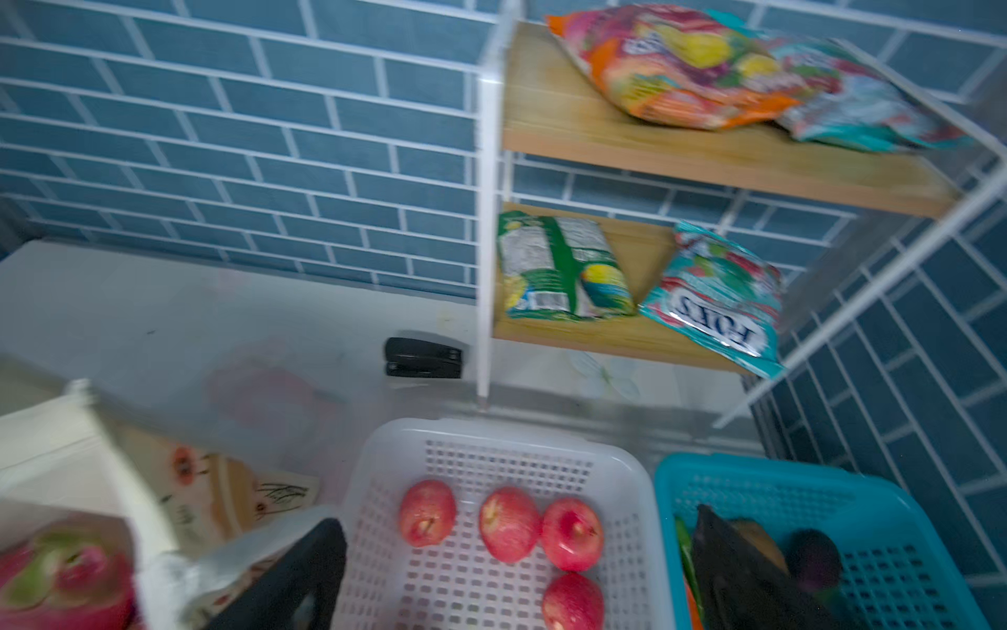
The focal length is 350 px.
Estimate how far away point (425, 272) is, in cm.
57.5
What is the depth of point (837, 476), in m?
0.352
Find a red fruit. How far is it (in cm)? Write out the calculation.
Location: (571, 526)
Edge pixels: (542, 534), (603, 534)
Apparent size = 603 − 542 = 61 px
Actual size ≈ 5.8 cm
Distance from the camera = focal length × actual size ÷ apparent size = 350 × 5.8 ÷ 61 = 33.3 cm
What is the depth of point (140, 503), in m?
0.151
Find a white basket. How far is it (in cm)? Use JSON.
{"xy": [442, 587], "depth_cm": 34.4}
